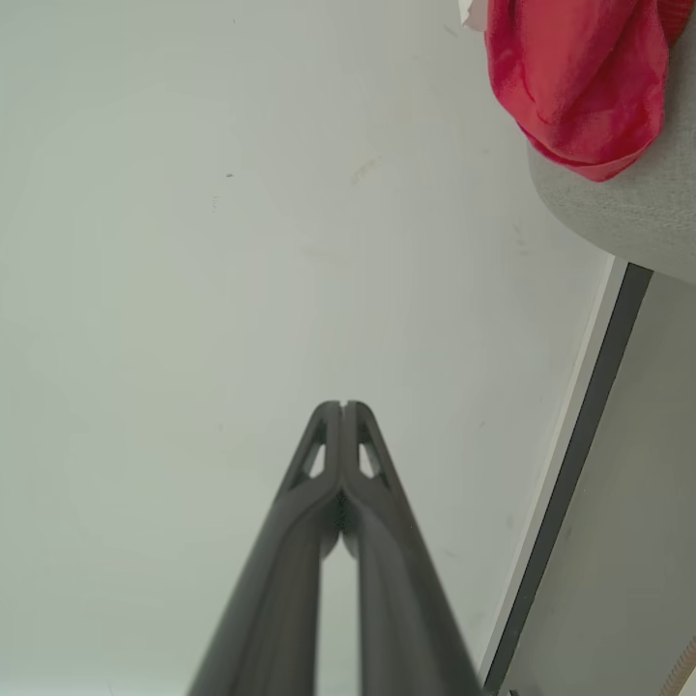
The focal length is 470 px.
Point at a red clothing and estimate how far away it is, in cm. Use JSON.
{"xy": [575, 49], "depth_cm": 19.0}
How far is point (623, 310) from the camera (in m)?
0.68
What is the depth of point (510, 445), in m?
0.77
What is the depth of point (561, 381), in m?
0.73
